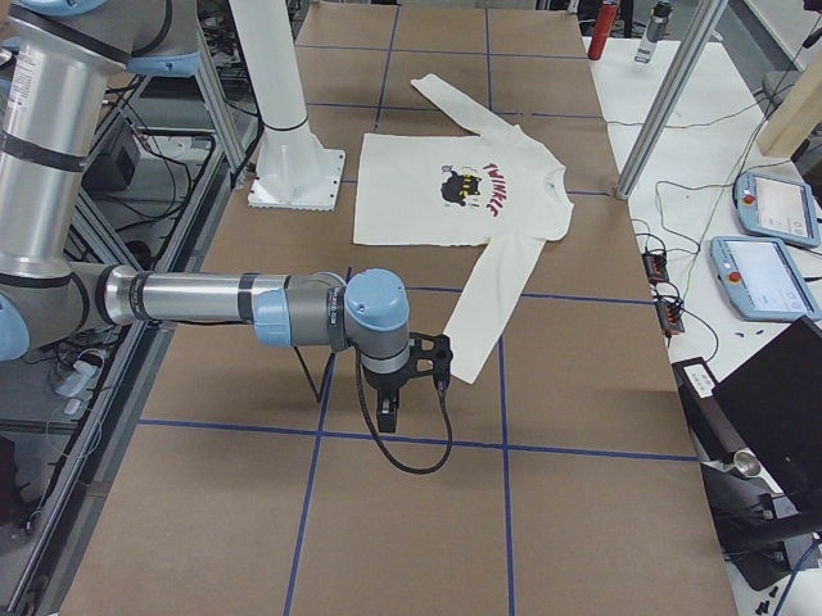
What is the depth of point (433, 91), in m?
1.778
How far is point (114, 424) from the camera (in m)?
1.894
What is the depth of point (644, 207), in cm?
157.4
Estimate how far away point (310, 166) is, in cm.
139.8
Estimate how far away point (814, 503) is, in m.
0.862
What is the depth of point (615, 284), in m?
1.260
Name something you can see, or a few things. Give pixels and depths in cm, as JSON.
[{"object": "wooden beam", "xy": [798, 117], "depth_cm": 159.1}, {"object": "red water bottle", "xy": [605, 21], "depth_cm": 196.7}, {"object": "clear grey water bottle", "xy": [656, 25], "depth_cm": 196.8}, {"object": "small orange circuit board", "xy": [654, 262], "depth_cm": 138.6}]
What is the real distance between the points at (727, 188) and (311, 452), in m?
1.597
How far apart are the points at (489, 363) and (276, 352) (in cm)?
50.9
